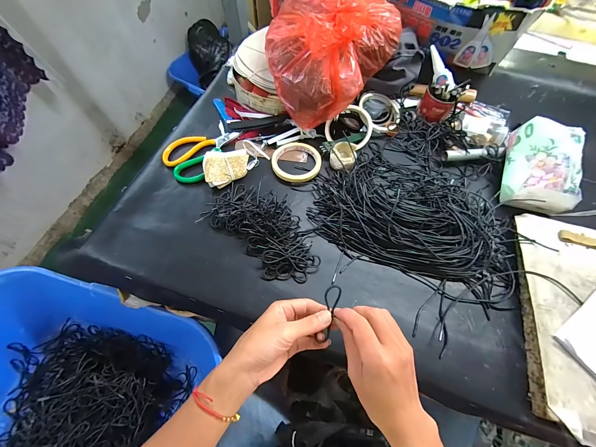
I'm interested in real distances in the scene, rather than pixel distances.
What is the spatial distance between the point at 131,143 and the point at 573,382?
5.773ft

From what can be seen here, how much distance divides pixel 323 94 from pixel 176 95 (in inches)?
57.70

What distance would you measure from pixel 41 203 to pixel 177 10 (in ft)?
3.91

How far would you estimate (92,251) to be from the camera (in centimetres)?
40.9

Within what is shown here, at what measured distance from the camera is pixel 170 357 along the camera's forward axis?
1.853 ft

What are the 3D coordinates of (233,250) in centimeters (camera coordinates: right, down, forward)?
(-10.6, 4.4, 42.7)

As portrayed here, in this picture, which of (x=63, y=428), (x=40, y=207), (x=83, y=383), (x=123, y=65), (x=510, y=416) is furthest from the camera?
(x=123, y=65)

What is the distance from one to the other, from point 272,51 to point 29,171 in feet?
3.72

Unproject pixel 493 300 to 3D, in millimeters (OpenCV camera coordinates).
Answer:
(301, 118, 399)

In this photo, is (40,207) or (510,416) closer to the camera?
(510,416)

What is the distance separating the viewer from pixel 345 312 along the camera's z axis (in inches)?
11.00

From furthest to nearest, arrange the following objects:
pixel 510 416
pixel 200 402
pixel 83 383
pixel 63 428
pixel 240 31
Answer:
pixel 240 31 > pixel 83 383 > pixel 63 428 > pixel 510 416 > pixel 200 402

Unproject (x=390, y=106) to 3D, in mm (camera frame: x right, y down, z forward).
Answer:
(200, -253, 560)

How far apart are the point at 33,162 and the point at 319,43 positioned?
1222mm

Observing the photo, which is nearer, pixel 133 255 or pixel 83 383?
pixel 133 255

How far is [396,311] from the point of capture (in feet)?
1.27

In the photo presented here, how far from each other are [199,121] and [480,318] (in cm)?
62.8

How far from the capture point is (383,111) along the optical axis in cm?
56.4

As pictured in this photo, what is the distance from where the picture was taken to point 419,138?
0.53 meters

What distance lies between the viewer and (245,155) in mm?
489

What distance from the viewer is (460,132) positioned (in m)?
0.50

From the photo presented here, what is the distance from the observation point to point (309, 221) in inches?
18.05

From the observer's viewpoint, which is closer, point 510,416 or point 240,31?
point 510,416
